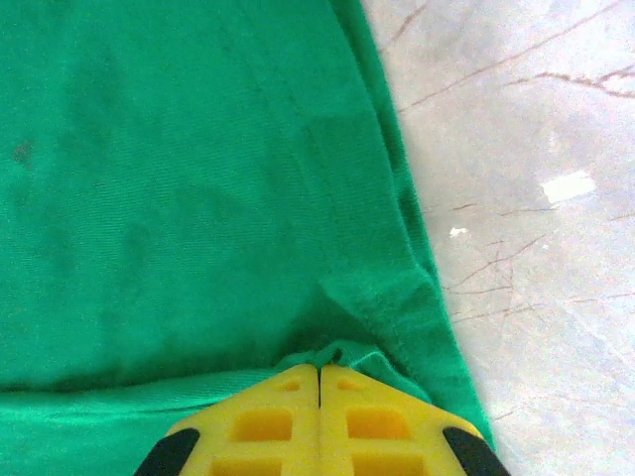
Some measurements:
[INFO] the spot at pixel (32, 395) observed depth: 5.9 in
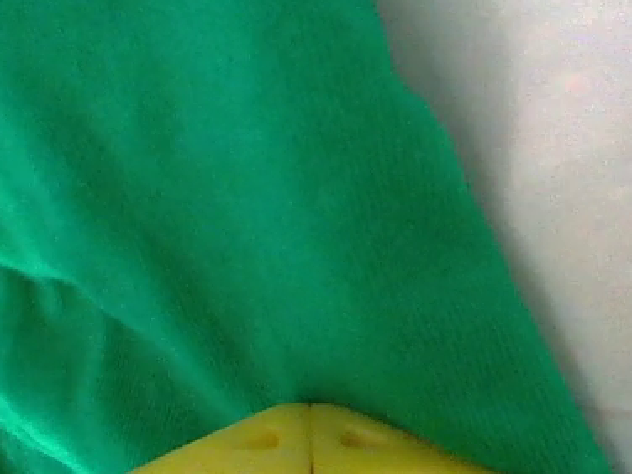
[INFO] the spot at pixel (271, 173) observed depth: 3.3 in
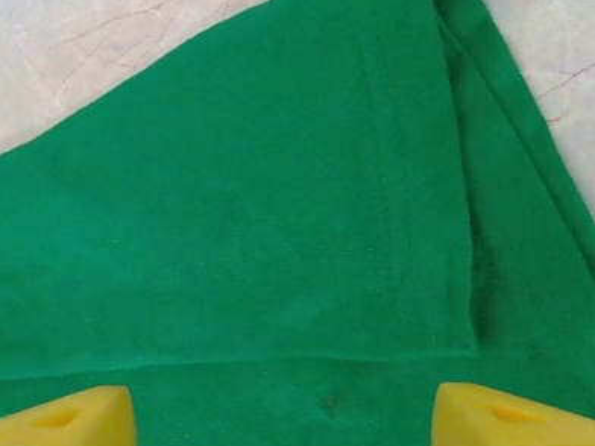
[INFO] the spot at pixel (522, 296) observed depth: 5.8 in
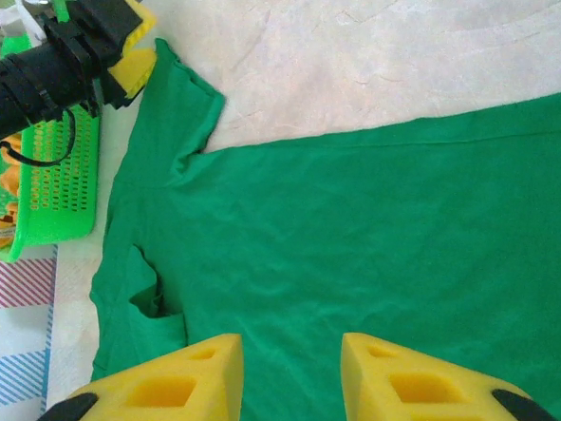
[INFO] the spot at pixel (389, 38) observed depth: 8.4 in
